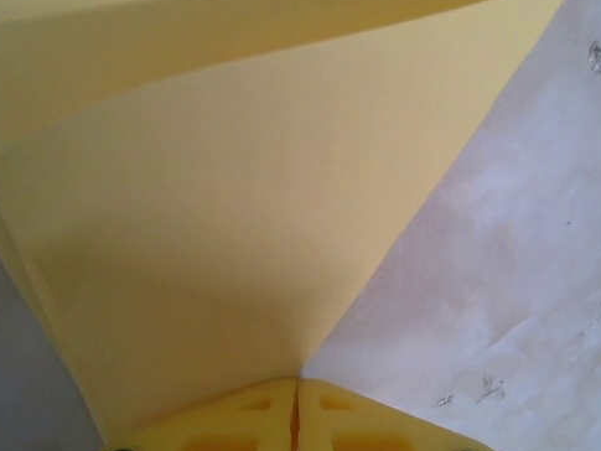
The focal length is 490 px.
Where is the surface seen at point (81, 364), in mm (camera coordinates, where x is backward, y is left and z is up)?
(-72, 33, -21)

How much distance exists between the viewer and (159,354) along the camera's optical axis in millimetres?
77

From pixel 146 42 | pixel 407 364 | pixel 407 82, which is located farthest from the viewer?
pixel 407 364

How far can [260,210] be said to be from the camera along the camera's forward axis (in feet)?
0.257

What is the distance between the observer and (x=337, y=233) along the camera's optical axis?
87 mm

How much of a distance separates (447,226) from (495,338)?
1.43 inches

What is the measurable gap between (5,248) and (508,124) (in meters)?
0.093

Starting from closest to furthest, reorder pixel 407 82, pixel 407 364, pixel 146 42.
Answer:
1. pixel 146 42
2. pixel 407 82
3. pixel 407 364

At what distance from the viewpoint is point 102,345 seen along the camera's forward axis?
0.238 ft

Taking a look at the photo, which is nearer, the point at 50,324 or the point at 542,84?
the point at 50,324

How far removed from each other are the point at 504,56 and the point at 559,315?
71 mm

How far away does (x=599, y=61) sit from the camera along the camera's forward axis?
4.25 inches

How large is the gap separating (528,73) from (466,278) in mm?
44

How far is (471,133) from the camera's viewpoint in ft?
0.314

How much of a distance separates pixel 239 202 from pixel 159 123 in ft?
0.056

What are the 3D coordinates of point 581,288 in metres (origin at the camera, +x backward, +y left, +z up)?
(-0.130, -0.075, -0.017)

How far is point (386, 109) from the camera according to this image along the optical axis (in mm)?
84

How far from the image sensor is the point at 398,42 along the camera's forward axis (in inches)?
3.22

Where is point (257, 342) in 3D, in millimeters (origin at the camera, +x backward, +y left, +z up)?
(-85, 8, -20)

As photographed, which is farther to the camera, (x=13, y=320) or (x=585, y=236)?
(x=585, y=236)

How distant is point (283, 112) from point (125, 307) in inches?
1.50

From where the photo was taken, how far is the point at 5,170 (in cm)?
6.0

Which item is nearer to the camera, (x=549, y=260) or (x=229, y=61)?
(x=229, y=61)
